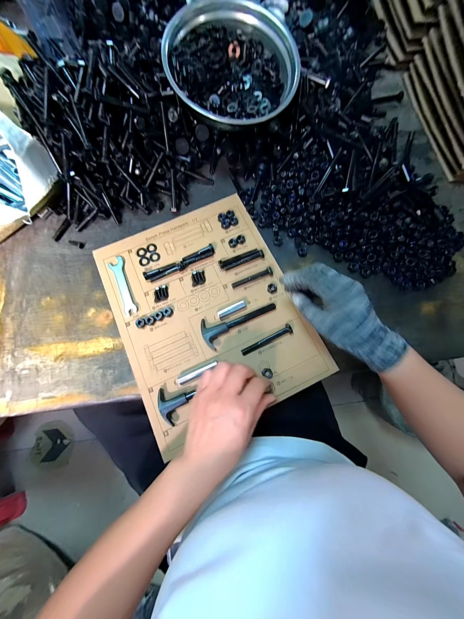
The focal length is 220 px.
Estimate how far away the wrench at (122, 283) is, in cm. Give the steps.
Edge pixels: (115, 257), (134, 315)
Physical size across the view ≈ 10.9 cm
Apparent size = √((134 − 115)² + (315 − 257)²) = 61 px
Depth = focal length × physical size / apparent size = 220 × 10.9 / 61 = 39.3 cm
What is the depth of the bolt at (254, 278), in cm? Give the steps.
Edge pixels: (231, 285), (272, 270)
Physical size across the view ≈ 7.7 cm
Apparent size = √((272 − 231)² + (285 − 270)²) = 44 px
Depth = focal length × physical size / apparent size = 220 × 7.7 / 44 = 38.5 cm
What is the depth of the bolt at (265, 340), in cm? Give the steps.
Edge pixels: (241, 353), (291, 327)
Physical size across the view ≈ 9.2 cm
Apparent size = √((291 − 241)² + (353 − 327)²) = 56 px
Depth = focal length × physical size / apparent size = 220 × 9.2 / 56 = 36.1 cm
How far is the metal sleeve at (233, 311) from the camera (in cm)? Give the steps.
Edge pixels: (217, 317), (246, 303)
Physical size across the view ≈ 5.5 cm
Apparent size = √((246 − 217)² + (317 − 303)²) = 32 px
Depth = focal length × physical size / apparent size = 220 × 5.5 / 32 = 37.8 cm
